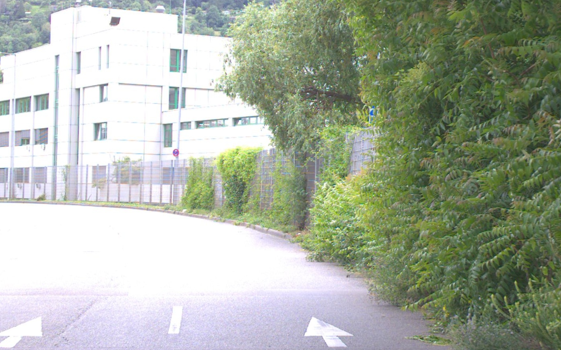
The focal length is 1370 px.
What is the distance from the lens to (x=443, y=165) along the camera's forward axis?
563 inches

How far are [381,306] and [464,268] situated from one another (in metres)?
5.36

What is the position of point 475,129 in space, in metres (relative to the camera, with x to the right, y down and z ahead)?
(1.79, -0.41, 12.55)

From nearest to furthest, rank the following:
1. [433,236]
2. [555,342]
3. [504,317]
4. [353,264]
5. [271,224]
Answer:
1. [555,342]
2. [504,317]
3. [433,236]
4. [353,264]
5. [271,224]

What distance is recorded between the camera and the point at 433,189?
49.4ft

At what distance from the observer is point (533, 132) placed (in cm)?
1186

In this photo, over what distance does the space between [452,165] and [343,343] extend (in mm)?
2086

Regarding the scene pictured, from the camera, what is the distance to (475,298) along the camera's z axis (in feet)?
40.2

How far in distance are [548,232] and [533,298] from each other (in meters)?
2.38

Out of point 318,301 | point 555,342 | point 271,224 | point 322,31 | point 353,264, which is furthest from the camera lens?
point 271,224

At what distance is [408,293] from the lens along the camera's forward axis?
16.7 m

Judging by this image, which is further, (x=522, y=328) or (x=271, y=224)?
(x=271, y=224)

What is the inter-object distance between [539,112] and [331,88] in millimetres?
27552

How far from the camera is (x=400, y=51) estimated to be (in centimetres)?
1578

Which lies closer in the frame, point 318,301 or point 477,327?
point 477,327

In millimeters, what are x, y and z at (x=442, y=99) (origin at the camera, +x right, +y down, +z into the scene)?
(1659, -767, 14018)

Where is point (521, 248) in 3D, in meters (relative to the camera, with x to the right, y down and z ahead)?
(1.92, 0.59, 10.91)

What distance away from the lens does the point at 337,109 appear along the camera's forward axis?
37666 millimetres

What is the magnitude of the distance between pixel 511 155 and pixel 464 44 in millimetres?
2240

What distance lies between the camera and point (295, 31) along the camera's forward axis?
36627 mm

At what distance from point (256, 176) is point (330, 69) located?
15130 mm

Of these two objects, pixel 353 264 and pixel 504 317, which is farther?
pixel 353 264

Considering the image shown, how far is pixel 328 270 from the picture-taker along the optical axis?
25.1 m
